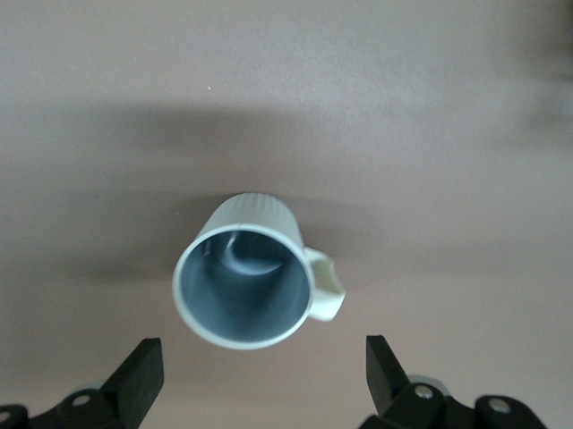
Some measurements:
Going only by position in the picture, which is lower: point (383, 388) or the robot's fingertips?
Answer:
point (383, 388)
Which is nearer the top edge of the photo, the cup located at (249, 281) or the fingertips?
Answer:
the cup located at (249, 281)
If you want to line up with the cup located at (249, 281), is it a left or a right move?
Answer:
left
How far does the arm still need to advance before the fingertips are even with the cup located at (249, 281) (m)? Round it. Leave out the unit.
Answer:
0.11
